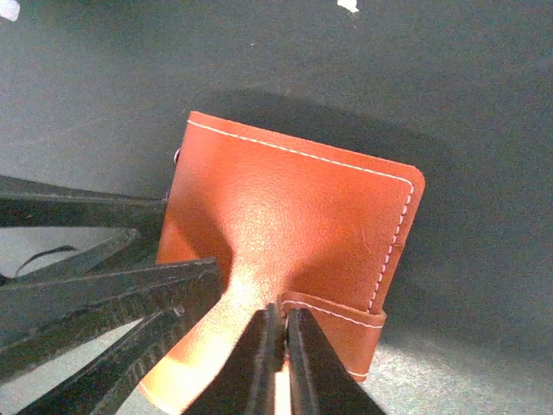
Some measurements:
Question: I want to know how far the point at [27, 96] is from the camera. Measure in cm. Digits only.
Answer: 14.8

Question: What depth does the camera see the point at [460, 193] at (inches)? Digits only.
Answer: 4.0

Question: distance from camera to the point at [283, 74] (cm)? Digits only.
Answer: 11.2

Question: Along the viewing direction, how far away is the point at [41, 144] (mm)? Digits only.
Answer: 149

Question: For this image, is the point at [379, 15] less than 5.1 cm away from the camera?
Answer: no

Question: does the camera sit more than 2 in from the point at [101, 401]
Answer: yes

